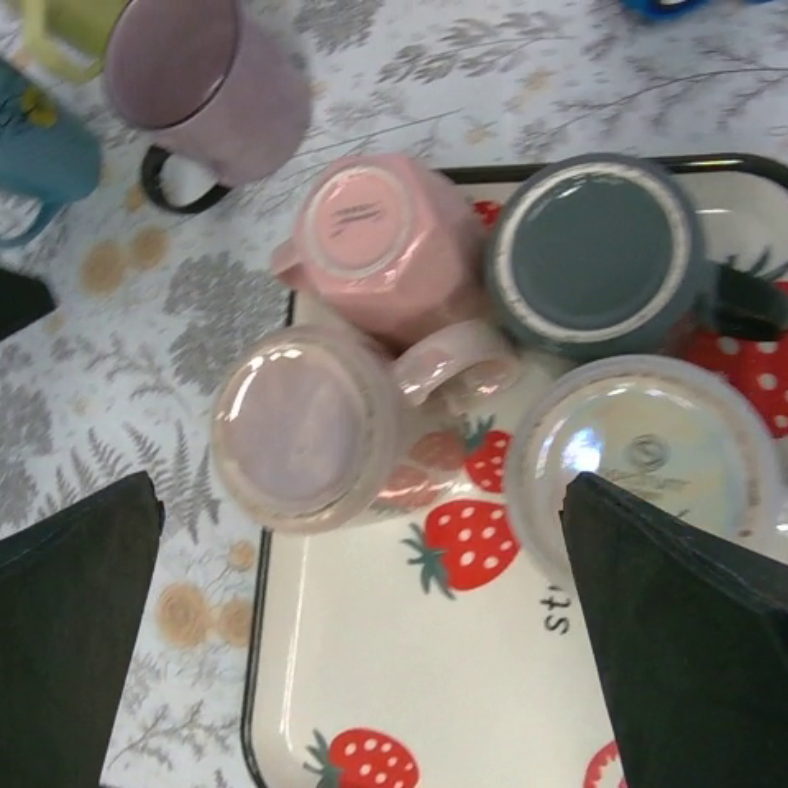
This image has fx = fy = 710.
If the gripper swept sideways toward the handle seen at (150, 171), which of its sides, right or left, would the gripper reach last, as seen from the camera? Left
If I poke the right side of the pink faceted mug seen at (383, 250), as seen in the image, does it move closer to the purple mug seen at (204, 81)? Yes
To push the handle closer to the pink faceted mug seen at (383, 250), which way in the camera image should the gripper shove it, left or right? Right
